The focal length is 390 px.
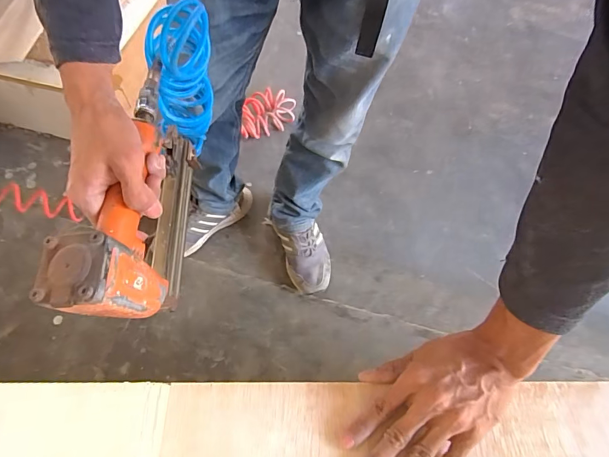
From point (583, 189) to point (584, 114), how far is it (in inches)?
1.97

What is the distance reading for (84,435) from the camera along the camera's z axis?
36.1cm

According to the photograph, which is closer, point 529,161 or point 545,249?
point 545,249

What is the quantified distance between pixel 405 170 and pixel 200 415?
0.914 m

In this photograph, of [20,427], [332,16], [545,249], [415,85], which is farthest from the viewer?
[415,85]

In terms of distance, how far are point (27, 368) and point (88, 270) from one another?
2.510 ft

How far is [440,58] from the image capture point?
1358 millimetres

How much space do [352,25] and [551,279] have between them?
0.382 metres

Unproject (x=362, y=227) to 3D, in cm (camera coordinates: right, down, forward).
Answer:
(15.3, -0.2, 103.5)

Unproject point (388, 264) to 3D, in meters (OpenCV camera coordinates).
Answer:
(0.207, 0.091, 0.984)

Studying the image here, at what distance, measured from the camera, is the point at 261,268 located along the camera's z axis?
3.186ft

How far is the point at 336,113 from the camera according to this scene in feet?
2.063

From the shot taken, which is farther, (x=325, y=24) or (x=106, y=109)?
(x=325, y=24)

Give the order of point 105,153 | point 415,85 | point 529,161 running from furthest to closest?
point 415,85
point 529,161
point 105,153

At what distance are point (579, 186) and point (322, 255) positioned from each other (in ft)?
2.262

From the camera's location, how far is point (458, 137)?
1172mm

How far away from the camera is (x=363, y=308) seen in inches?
37.04

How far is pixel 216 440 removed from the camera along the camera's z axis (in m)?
0.363

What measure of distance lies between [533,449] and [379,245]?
0.669m

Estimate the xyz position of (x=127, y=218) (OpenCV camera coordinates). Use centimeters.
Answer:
(-16.2, -0.9, 35.1)

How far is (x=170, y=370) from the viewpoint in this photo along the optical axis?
0.852 meters

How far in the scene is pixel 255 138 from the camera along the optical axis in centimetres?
111.3

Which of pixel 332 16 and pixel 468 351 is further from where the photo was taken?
pixel 332 16
